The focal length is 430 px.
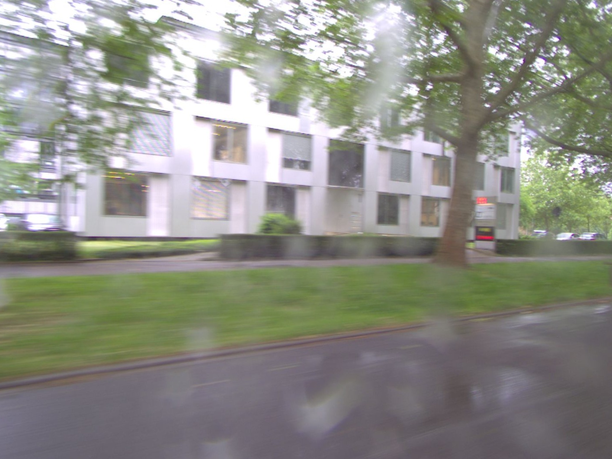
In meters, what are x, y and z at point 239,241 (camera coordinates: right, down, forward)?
(-2.42, 0.40, 15.35)

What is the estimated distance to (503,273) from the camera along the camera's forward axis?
12910 mm

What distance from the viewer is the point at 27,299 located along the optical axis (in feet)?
20.7

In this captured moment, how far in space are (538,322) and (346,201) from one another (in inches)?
963

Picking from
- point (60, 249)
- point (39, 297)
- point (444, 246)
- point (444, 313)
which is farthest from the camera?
point (444, 246)

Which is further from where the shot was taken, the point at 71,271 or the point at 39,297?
the point at 71,271

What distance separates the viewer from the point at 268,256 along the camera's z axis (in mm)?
14128

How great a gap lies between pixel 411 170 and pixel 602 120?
12636 mm

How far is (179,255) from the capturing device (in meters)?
13.4

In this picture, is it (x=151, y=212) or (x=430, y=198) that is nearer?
(x=151, y=212)

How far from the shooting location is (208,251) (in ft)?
47.4

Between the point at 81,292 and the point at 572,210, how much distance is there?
69.1 m

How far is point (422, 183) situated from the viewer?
37.0 m

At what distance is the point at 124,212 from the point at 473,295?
18.9 m

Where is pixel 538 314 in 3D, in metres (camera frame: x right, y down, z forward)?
(4.18, 1.48, 8.10)

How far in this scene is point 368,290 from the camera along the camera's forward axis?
29.7 ft

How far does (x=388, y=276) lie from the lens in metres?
10.8

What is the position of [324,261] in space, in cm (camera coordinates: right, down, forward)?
(55, 93, 1313)

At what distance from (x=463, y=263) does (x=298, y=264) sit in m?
5.90

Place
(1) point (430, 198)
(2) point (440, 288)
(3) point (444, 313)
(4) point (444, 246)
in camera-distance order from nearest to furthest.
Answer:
1. (3) point (444, 313)
2. (2) point (440, 288)
3. (4) point (444, 246)
4. (1) point (430, 198)

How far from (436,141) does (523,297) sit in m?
29.8

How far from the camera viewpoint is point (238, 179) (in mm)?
26648

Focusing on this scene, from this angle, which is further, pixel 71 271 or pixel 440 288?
pixel 440 288
